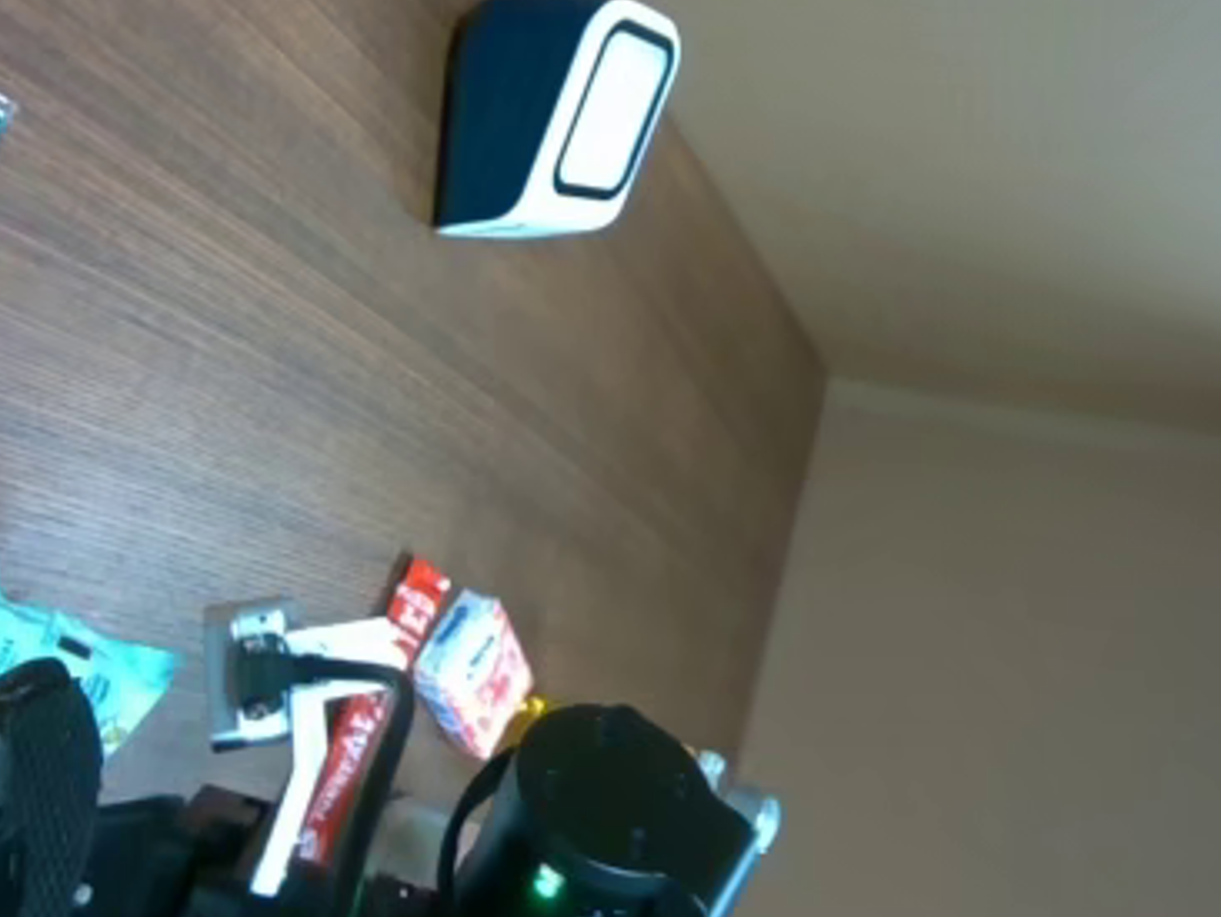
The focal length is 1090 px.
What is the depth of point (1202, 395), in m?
0.928
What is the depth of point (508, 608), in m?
0.616
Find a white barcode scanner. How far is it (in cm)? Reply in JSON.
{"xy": [562, 61], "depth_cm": 46.4}
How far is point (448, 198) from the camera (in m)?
0.504
